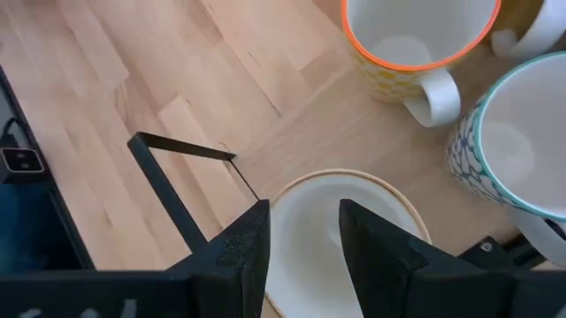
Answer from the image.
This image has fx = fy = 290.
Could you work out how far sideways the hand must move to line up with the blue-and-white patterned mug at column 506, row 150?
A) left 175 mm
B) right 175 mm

B) right 175 mm

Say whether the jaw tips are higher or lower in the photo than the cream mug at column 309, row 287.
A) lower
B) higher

B) higher

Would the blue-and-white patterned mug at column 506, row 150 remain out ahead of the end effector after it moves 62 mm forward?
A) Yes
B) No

A) Yes

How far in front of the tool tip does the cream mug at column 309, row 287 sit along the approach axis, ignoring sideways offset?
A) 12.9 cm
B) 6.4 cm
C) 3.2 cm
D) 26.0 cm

C) 3.2 cm

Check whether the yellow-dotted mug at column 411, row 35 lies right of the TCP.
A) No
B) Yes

B) Yes

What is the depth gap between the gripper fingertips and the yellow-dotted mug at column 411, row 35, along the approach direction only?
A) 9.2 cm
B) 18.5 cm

B) 18.5 cm

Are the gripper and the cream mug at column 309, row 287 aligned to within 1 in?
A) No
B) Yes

A) No

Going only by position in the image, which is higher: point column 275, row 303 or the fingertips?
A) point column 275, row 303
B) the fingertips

B) the fingertips

